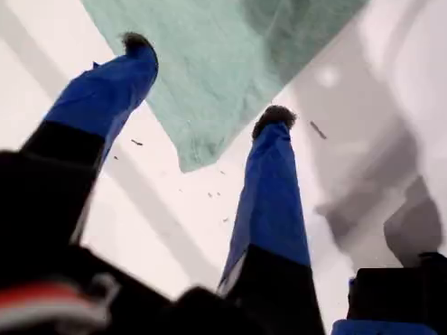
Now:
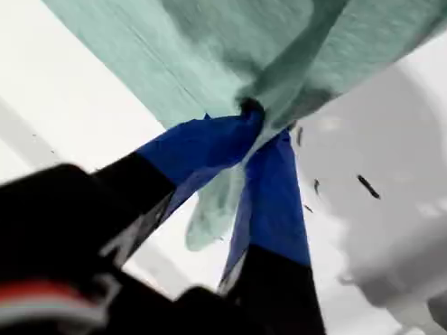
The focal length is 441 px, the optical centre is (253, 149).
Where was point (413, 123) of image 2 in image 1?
[356, 57]
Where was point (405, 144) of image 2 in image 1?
[353, 75]
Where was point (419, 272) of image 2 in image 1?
[373, 194]
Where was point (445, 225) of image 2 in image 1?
[386, 144]
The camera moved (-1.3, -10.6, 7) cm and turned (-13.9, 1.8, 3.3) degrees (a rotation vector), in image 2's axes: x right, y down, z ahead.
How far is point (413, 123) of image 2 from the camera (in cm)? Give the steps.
In image 1: (356, 57)
Lens distortion: small
Without the rotation = (356, 57) rotated by (13.9, -1.8, -3.3) degrees = (341, -68)
Shift in y = -68 - 123 = -191 px
Pixels from centre = -68 - 149 = -217 px
Depth = (focal length * move down - pixels from centre * move ahead) / shift = (441 * (-10.6) - (-217) * 7) / (-191) = (-4674.6 - (-1519)) / (-191) = -3155.6 / (-191) = 16.5 cm
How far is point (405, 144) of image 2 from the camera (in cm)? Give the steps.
In image 1: (353, 75)
Lens distortion: small
Without the rotation = (353, 75) rotated by (13.9, -1.8, -3.3) degrees = (338, -47)
Shift in y = -47 - 144 = -191 px
Pixels from centre = -47 - 149 = -196 px
Depth = (focal length * move down - pixels from centre * move ahead) / shift = (441 * (-10.6) - (-196) * 7) / (-191) = (-4674.6 - (-1372)) / (-191) = -3302.6 / (-191) = 17.3 cm
